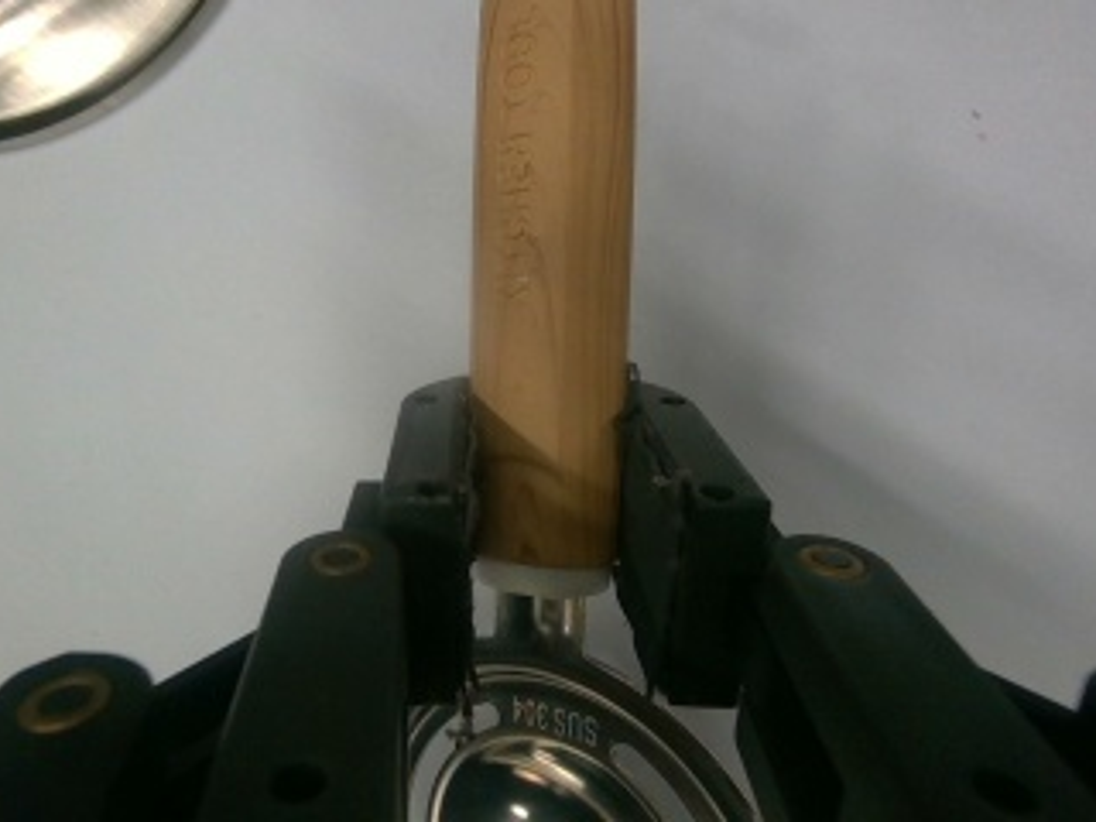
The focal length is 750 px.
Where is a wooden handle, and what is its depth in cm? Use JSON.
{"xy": [556, 42], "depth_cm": 9.1}
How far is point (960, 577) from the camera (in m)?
0.14
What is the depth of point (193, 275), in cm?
18.0
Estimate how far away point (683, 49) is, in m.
0.17
